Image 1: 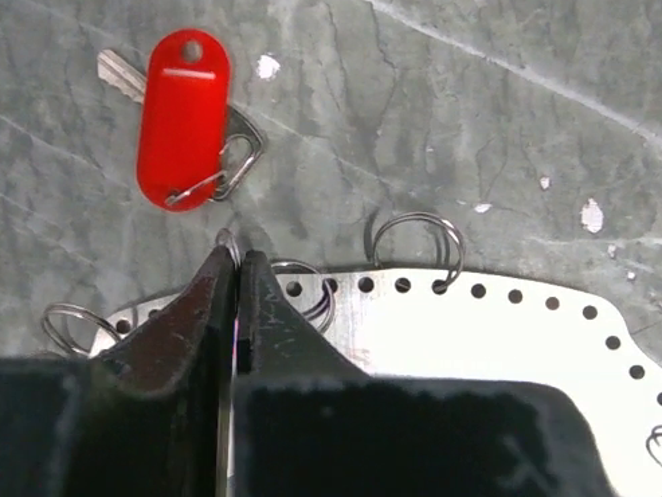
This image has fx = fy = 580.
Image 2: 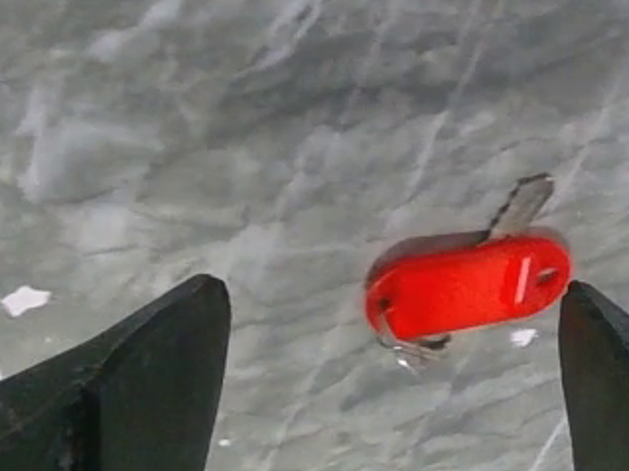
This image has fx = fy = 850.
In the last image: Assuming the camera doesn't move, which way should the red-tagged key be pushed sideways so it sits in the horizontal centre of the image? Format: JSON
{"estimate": "left"}
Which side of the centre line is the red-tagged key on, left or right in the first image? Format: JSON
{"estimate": "left"}
